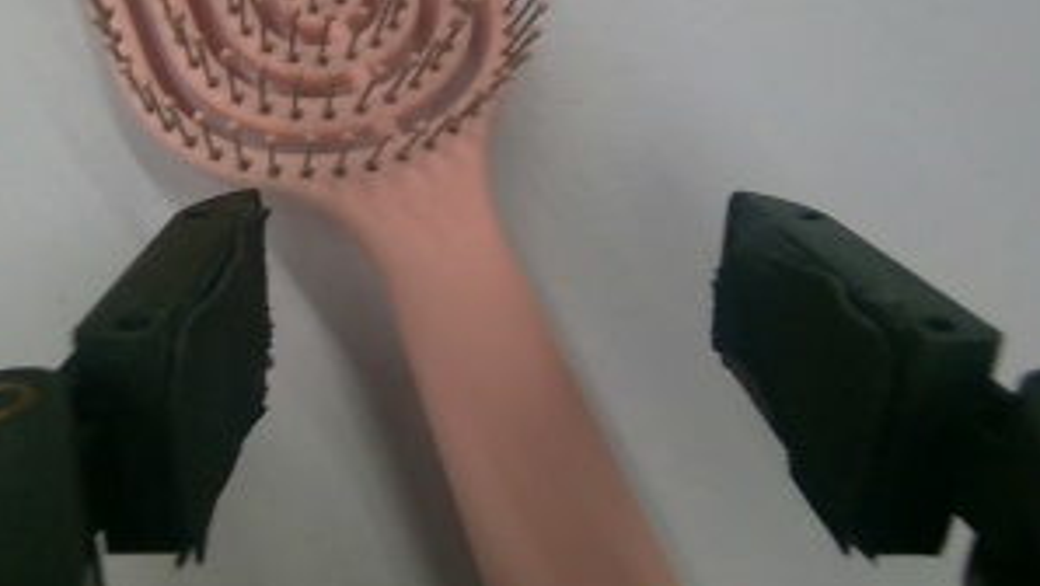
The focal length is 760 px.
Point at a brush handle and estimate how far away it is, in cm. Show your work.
Pixel: (567, 549)
Edge pixels: (432, 434), (569, 373)
Size in pixels = √((569 − 432)² + (434 − 373)²) = 150 px
Physical size ≈ 2.3 cm
Distance from the camera = focal length × physical size / size in pixels = 760 × 2.3 / 150 = 11.7 cm
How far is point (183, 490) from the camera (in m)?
0.07
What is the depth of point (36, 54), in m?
0.14
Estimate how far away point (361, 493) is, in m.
0.13
